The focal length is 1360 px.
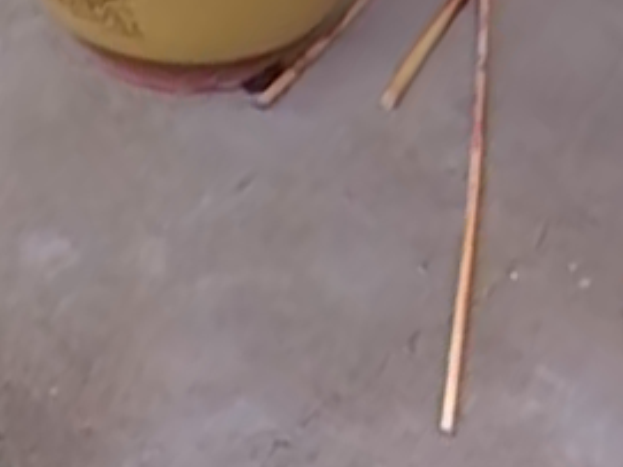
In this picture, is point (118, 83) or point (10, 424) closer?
point (10, 424)

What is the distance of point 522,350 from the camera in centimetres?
98.7

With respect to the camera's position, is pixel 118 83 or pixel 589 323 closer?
pixel 589 323

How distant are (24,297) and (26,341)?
45 millimetres

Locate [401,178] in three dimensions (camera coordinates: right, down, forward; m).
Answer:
(0.073, -0.045, 1.114)

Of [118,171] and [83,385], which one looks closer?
[83,385]

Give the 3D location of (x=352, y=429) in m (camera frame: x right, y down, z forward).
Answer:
(0.030, 0.140, 0.967)

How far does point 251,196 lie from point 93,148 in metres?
0.143

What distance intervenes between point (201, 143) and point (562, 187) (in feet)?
0.963

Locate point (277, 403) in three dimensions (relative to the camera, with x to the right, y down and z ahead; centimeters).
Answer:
(-2.5, 12.2, 96.8)

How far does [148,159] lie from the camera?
1.104m

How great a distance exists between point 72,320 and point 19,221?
110 mm

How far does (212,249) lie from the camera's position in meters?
1.038

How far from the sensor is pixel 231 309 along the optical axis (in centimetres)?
100.3

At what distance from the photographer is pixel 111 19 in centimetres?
107.3

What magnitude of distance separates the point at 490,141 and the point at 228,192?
0.728 feet

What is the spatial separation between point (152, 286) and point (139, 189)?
10.0cm

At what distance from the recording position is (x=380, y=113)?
1146mm

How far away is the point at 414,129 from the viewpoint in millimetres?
1131

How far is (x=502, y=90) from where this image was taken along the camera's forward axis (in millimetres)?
1147

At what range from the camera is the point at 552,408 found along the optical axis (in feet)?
3.177
